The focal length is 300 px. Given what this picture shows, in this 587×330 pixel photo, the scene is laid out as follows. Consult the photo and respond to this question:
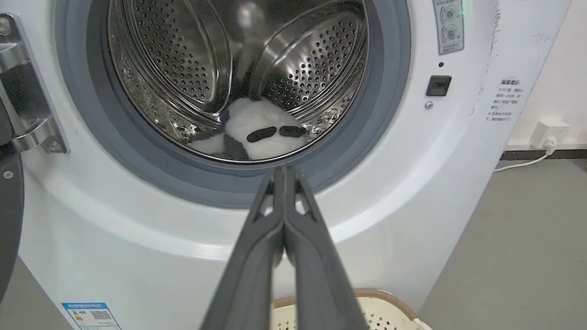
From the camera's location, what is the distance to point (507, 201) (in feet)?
2.915

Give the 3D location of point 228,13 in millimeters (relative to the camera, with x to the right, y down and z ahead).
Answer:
(-133, -308, 602)

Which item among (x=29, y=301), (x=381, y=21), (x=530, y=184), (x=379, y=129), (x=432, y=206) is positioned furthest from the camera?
(x=530, y=184)

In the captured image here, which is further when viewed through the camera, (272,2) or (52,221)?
(272,2)

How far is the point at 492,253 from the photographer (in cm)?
73.8

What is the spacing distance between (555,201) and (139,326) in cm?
113.5

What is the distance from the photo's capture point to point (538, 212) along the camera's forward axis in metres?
0.858

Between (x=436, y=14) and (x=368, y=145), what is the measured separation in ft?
0.483

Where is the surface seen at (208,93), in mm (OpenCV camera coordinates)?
(-193, -160, 677)

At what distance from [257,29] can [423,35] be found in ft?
1.393

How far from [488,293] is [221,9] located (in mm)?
820

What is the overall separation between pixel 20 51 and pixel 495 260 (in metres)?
0.924

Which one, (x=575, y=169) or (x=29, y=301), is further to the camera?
(x=575, y=169)

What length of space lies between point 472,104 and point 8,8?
442 millimetres

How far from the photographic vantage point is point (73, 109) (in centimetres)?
29.8

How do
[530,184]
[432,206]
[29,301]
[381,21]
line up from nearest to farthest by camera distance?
[381,21], [432,206], [29,301], [530,184]

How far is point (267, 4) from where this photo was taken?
593mm

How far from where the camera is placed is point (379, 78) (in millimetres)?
312

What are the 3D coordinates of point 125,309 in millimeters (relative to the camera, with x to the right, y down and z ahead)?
(-264, 227, 469)

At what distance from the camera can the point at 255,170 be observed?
0.438m

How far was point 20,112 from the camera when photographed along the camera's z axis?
11.23 inches

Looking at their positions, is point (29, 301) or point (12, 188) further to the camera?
point (29, 301)

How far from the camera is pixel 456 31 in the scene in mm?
284
